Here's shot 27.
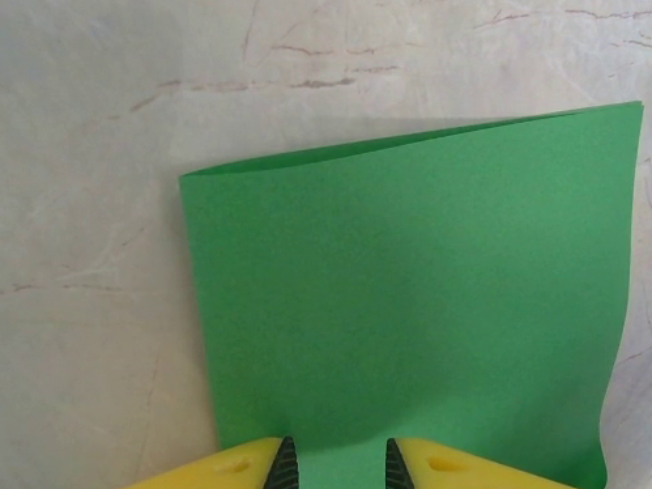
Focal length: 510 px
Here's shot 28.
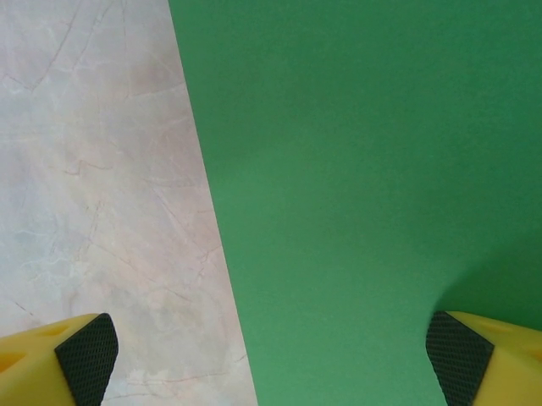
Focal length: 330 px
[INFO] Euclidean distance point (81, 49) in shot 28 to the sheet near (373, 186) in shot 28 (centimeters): 11
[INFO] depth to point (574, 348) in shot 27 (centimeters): 12
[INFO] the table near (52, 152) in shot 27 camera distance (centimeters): 6
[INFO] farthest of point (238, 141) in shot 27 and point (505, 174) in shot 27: point (505, 174) in shot 27
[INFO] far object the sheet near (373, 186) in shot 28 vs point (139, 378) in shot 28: point (139, 378) in shot 28
